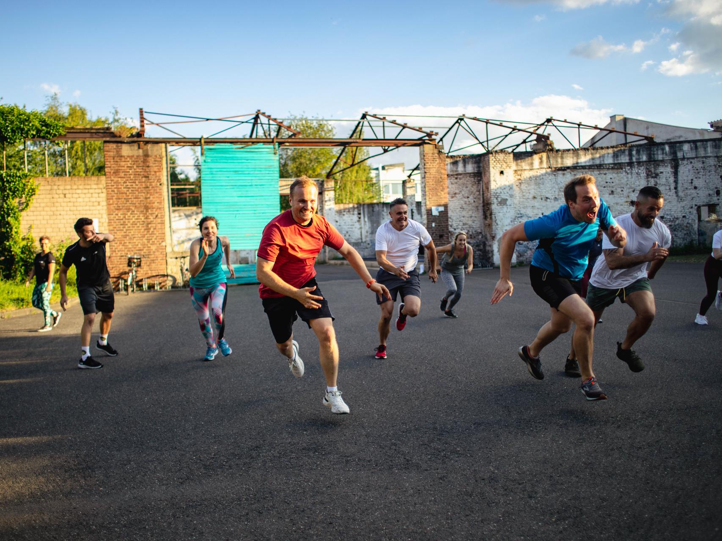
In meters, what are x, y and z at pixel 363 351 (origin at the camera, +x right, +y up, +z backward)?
(0.04, -1.10, -7.57)

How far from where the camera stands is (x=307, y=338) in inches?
341

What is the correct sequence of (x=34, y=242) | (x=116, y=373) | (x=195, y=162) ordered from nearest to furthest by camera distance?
(x=116, y=373) → (x=34, y=242) → (x=195, y=162)

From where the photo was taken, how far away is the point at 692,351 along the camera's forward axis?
6.73 m

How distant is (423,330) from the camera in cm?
905

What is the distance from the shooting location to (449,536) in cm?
280

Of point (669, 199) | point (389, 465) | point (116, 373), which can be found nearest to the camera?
point (389, 465)

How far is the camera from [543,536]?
2775 millimetres

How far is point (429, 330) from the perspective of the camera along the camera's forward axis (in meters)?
9.01

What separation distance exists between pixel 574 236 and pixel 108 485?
4.21 meters

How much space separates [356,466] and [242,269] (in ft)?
56.1

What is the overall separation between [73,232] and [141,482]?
1668 centimetres

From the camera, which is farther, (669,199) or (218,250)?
(669,199)

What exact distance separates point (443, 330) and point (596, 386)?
4220mm

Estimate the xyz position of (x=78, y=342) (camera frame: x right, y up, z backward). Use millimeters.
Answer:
(-4758, -1215, -9163)

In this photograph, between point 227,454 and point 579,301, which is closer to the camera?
point 227,454

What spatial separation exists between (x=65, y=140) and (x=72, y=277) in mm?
6078

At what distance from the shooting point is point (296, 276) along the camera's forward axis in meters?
5.09

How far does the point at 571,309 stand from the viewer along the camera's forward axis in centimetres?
490

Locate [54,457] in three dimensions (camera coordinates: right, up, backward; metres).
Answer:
(-2.30, -1.41, -4.08)

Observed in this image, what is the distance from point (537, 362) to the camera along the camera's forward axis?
5.45 m

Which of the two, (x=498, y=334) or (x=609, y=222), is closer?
(x=609, y=222)

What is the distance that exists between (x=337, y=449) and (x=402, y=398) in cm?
134
